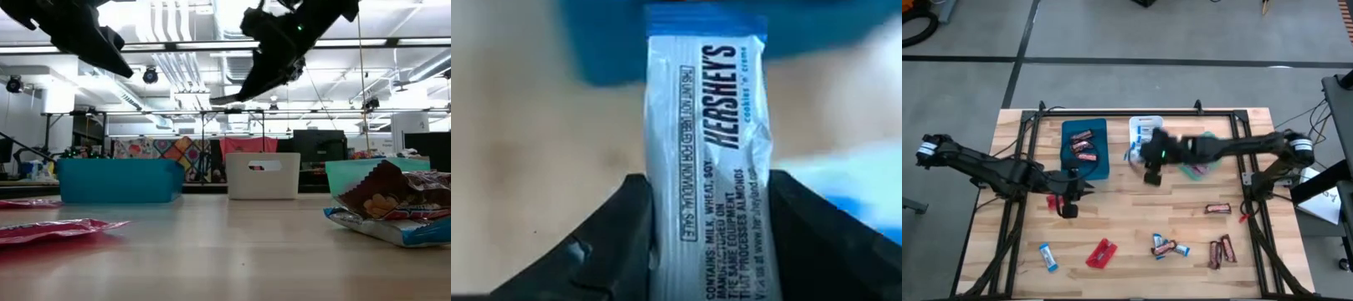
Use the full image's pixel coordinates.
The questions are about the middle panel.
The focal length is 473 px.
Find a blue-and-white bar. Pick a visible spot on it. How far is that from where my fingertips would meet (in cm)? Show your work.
Where the fingertips would meet: pixel (719, 201), depth ≈ 10.9 cm
Blue-and-white bar: pixel (706, 188), depth ≈ 9.5 cm
Ahead = object depth - fingertip depth = 9.5 - 10.9 = -1.4 cm
Right of the fingertips ≈ -0.4 cm
Down from the fingertips ≈ -0.5 cm
Straight-line distance = √(ahead² + right² + down²) = √((-1.4)² + (-0.4)² + (-0.5)²) = 1.5 cm
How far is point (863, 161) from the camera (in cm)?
23.3
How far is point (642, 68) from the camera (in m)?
0.28
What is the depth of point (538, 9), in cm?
31.3
